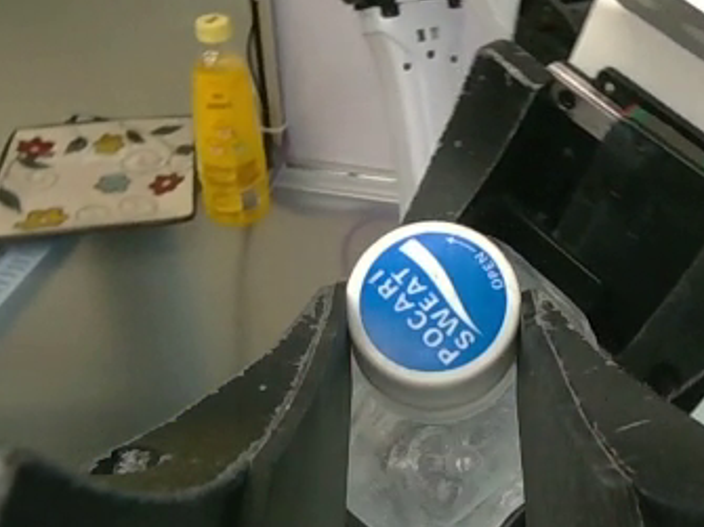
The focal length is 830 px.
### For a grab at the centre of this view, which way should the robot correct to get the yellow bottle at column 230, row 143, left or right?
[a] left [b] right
a

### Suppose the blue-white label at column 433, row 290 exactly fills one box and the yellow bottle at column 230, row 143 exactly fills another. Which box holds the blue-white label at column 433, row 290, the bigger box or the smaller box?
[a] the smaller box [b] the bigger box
a

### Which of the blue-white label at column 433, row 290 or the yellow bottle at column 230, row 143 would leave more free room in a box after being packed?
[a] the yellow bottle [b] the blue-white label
b

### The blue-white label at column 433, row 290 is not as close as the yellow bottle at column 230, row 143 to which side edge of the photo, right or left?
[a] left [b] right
a

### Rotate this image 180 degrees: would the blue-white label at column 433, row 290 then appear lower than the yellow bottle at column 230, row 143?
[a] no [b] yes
a

